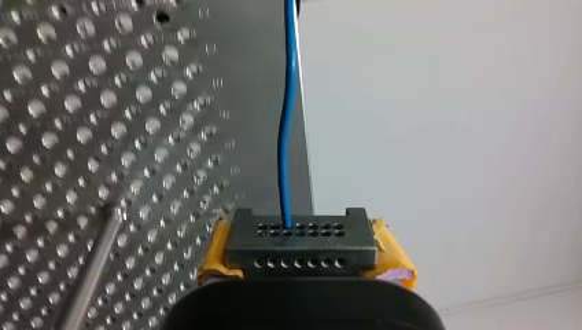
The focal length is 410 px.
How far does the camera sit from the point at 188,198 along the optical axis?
0.276 meters

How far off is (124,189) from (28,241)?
0.246ft

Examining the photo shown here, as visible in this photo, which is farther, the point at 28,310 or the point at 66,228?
the point at 28,310

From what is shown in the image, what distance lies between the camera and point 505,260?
111.1 cm

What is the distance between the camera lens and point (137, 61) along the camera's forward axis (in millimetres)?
231

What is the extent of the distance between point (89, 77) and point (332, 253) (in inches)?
7.46

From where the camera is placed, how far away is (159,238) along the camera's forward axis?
28.7cm

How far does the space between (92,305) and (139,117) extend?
15.4 centimetres

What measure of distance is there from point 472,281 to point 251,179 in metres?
1.068

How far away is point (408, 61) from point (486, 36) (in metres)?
0.150

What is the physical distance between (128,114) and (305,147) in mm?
110

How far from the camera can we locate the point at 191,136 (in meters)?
0.256

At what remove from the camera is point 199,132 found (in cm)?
25.5

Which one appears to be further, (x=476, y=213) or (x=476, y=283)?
(x=476, y=283)

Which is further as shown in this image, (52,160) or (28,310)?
(28,310)

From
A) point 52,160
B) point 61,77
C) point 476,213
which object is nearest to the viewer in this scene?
point 61,77

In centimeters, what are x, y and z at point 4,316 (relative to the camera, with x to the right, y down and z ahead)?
(-20.9, 10.1, 29.8)

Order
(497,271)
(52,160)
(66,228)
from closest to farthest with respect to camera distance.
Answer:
(52,160) < (66,228) < (497,271)

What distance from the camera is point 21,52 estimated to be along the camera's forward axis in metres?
0.220

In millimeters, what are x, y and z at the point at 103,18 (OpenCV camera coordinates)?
(-100, -83, 219)

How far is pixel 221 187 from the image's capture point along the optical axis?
10.90 inches

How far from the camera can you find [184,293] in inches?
12.32

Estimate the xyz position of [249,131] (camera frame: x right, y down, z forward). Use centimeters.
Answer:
(-2.8, -2.8, 26.0)
